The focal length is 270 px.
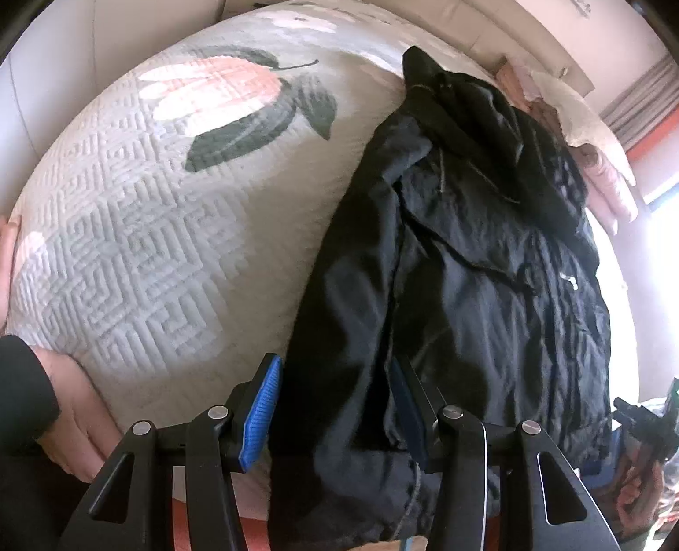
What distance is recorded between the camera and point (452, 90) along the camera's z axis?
255mm

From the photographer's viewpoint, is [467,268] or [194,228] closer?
[194,228]

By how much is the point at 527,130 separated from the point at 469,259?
0.228m

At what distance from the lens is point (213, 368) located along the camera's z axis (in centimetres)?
12.1

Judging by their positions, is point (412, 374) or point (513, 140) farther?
point (513, 140)

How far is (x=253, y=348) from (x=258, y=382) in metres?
0.046

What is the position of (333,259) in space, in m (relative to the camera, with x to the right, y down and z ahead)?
(-0.003, -0.008, 0.142)

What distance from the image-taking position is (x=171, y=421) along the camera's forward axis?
102 millimetres

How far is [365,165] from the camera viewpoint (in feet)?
0.589

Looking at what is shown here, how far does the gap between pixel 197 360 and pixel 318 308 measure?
6.8 centimetres

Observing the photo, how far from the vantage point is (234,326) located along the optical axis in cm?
13.4

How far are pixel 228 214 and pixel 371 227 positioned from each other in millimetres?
87

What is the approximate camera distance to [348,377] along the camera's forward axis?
0.380ft

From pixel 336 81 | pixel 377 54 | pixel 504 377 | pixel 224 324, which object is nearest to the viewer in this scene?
pixel 224 324

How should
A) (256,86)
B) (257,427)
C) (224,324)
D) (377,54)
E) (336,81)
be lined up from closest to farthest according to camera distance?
1. (257,427)
2. (224,324)
3. (256,86)
4. (336,81)
5. (377,54)

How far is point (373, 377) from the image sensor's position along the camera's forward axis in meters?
0.128

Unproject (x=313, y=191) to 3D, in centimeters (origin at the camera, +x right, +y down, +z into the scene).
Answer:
(-1.8, -5.9, 18.7)

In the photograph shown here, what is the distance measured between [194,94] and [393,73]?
1.098 ft

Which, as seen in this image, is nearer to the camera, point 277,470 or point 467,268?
point 277,470

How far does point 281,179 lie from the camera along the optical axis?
181mm

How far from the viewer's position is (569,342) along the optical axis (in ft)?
0.736

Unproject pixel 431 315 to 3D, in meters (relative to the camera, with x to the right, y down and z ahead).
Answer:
(0.054, 0.023, 0.153)

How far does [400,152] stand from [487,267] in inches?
4.51
